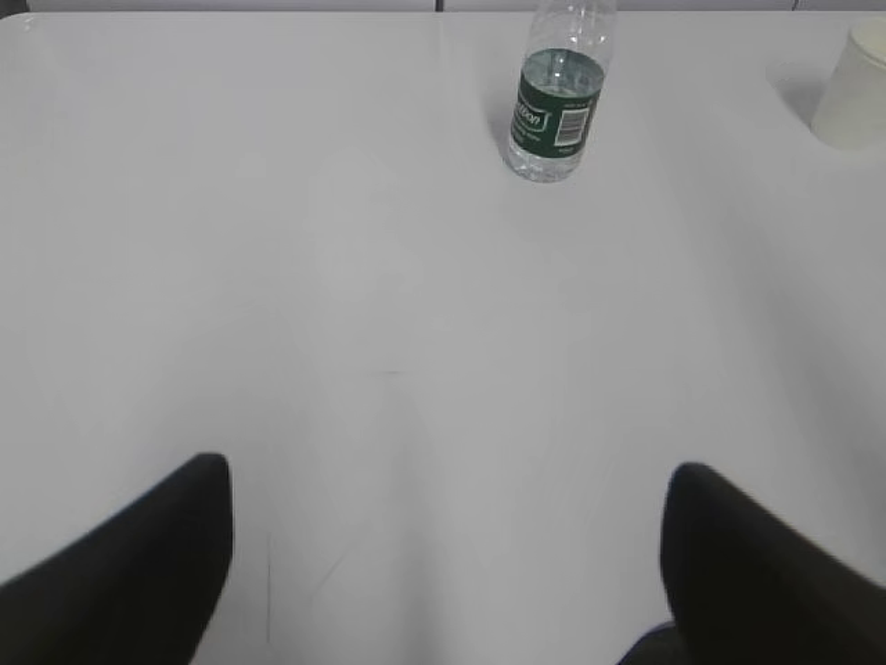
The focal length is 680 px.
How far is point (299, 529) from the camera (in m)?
0.337
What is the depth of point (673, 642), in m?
0.316
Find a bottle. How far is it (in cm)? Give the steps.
Pixel: (568, 58)
Endpoints: (520, 78), (599, 96)
Size in pixels = sqrt((599 - 520)^2 + (96 - 78)^2) = 81 px
Actual size: about 5.4 cm
Distance from the camera = focal length * actual size / size in pixels = 680 * 5.4 / 81 = 45.3 cm
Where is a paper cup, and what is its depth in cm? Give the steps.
Pixel: (850, 117)
Endpoints: (848, 39), (848, 148)
Size in pixels = 148 - 39 = 109 px
Actual size: about 8.6 cm
Distance from the camera = focal length * actual size / size in pixels = 680 * 8.6 / 109 = 53.7 cm
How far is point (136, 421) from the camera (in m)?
0.368
